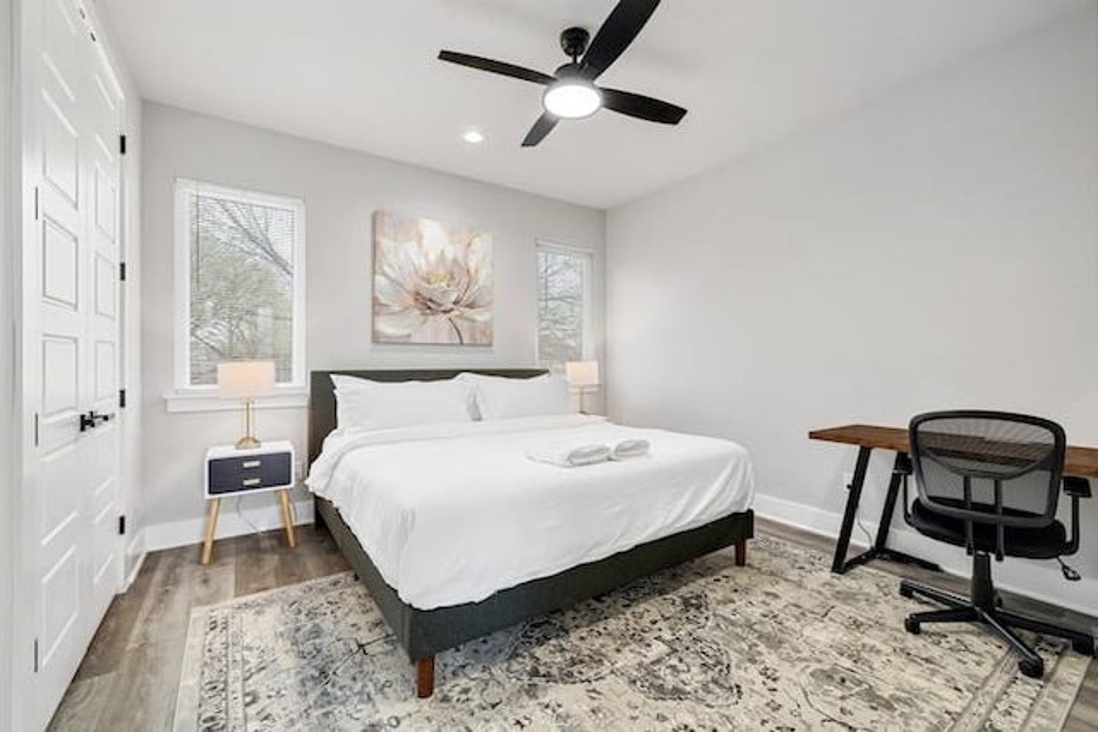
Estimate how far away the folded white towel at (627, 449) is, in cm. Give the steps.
Endpoints: (610, 452), (650, 445)
Real span ≈ 20.4 cm
Span in the image = √((650 − 610)² + (452 − 445)²) = 41 px
Focal length ≈ 490 px
Distance from the camera = focal length × real span / span in the image = 490 × 20.4 / 41 = 243.8 cm
